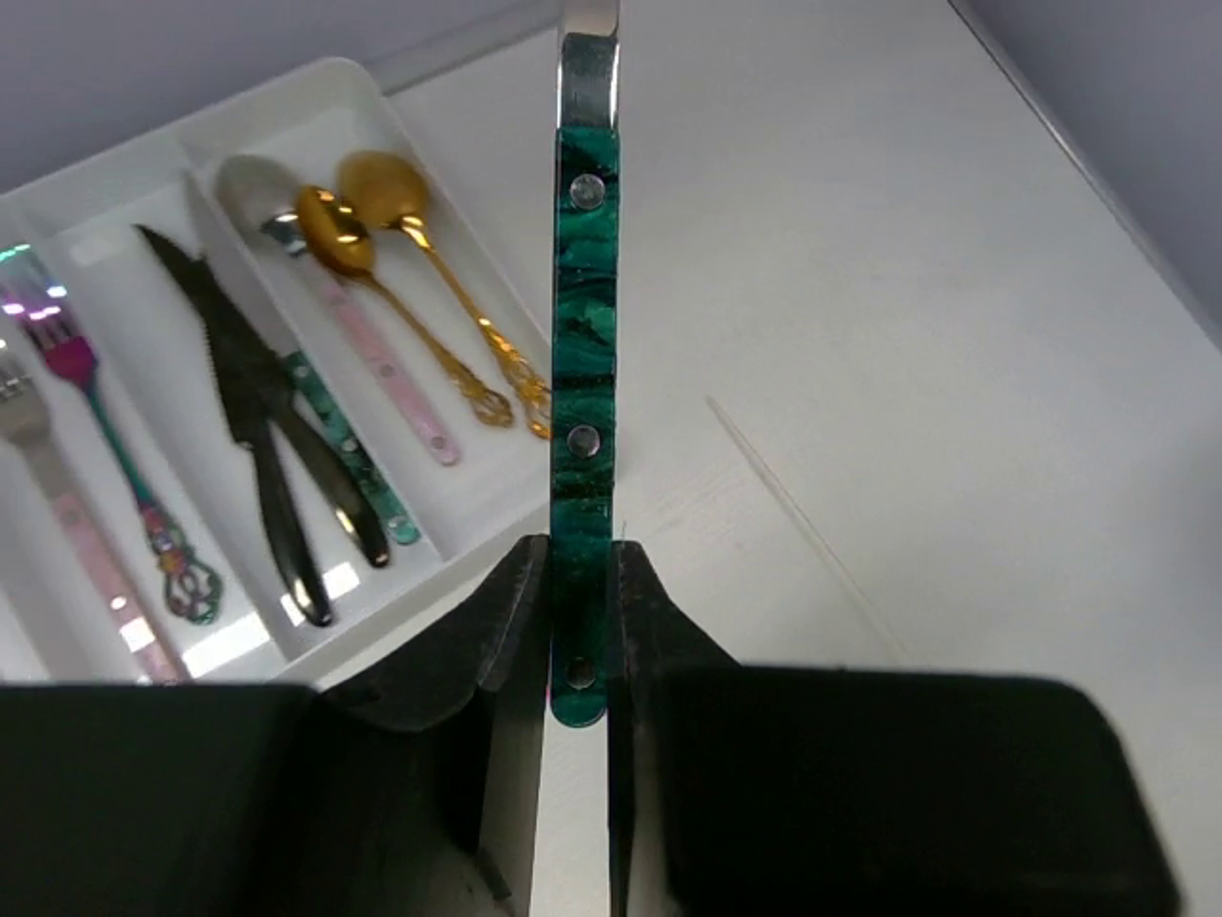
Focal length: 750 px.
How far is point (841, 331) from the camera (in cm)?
43.8
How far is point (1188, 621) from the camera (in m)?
0.429
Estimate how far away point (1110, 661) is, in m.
0.416
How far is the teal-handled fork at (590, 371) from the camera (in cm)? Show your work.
Actual size ≈ 1.1 cm
Edges: (553, 371), (616, 372)
Size in pixels = sqrt((616 - 553)^2 + (372 - 371)^2) = 63 px
Distance = focal length * actual size / size in pixels = 750 * 1.1 / 63 = 13.1 cm
